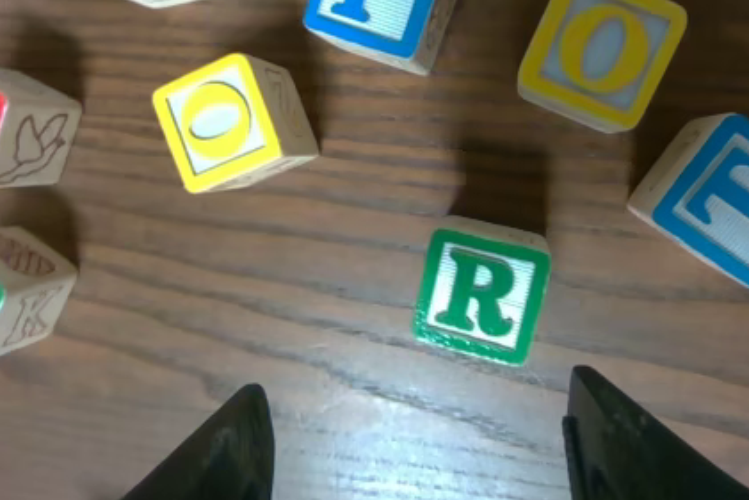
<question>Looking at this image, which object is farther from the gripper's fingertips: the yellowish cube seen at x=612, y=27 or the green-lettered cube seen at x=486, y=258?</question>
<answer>the yellowish cube</answer>
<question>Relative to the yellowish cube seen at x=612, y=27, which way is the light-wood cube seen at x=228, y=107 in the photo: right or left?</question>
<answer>left</answer>
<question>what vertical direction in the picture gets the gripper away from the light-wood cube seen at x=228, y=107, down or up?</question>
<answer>down</answer>
